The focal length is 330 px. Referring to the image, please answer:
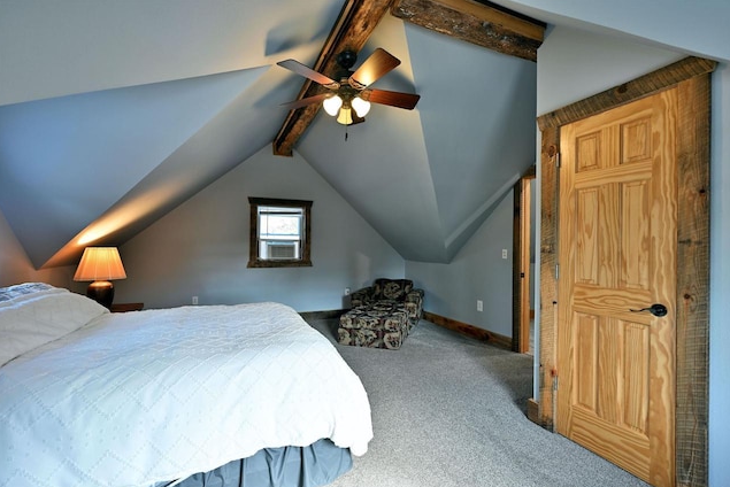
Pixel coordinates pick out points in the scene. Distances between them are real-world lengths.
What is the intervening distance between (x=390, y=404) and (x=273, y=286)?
10.3 ft

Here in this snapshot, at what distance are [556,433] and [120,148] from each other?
347 centimetres

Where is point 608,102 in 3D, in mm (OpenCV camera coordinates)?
(1376, -795, 1840)

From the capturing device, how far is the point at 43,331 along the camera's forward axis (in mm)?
1718

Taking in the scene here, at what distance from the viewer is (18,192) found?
2110 mm

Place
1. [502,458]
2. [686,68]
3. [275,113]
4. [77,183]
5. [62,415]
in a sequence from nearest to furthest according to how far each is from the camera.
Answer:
[62,415], [686,68], [502,458], [77,183], [275,113]

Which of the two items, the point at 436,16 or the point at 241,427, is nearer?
the point at 241,427

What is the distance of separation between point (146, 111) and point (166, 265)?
10.1 feet

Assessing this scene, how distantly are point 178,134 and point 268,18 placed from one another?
1103 millimetres

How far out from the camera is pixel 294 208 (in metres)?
5.26

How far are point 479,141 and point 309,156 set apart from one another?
9.15 feet

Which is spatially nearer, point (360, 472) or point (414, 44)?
point (360, 472)

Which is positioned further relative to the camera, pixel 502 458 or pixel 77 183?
pixel 77 183

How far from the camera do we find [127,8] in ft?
4.17

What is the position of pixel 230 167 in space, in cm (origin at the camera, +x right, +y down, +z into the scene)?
(-191, -108, 460)

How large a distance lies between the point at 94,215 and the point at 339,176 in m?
2.97

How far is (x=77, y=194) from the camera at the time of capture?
2.33 m

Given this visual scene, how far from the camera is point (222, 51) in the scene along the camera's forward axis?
194 centimetres

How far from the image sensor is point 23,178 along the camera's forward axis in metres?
2.03

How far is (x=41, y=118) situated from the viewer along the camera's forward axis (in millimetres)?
1747

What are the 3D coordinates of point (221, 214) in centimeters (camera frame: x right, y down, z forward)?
(-213, -43, 482)

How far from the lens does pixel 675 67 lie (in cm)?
155

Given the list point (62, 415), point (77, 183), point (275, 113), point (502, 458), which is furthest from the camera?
point (275, 113)
